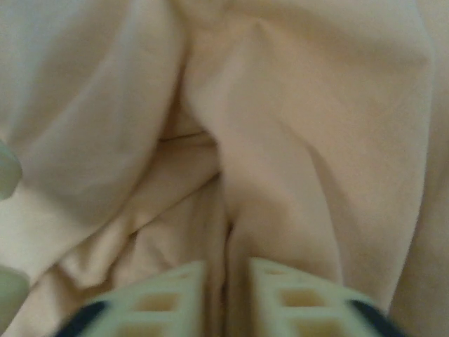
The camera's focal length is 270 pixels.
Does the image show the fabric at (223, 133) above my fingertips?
Yes.
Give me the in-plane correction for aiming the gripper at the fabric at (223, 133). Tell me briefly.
The move is 0.2cm left and 4.4cm up.
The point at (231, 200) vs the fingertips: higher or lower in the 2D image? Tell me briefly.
In the 2D image, the point at (231, 200) appears higher than the fingertips.
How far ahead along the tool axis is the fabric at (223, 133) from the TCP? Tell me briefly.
That'd be 1.8cm.
